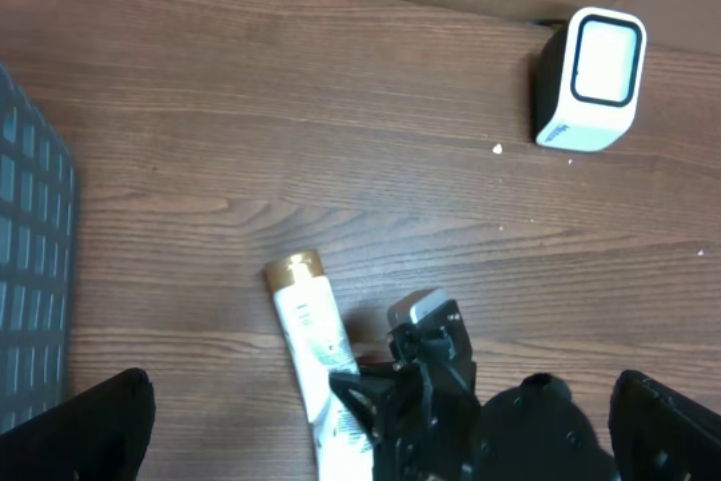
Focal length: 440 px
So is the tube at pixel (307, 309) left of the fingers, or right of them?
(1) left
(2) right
(1)
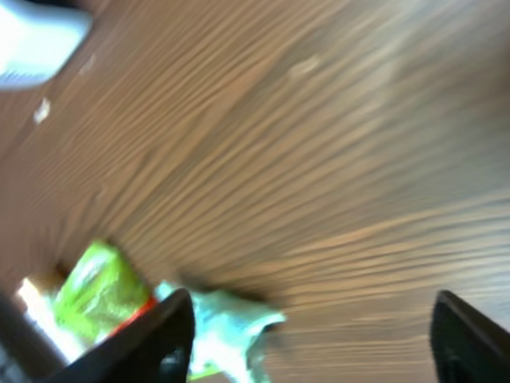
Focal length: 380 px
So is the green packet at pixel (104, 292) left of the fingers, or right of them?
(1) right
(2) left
(2)
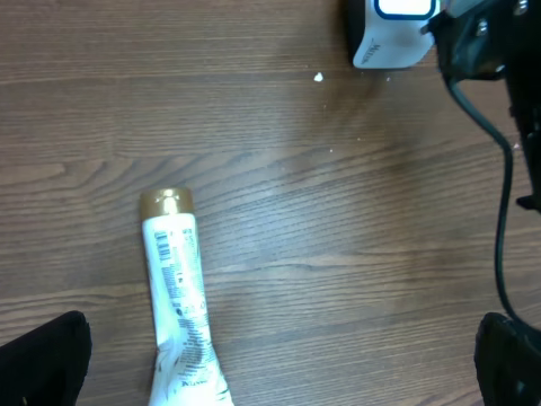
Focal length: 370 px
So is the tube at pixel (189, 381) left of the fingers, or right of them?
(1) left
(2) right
(1)
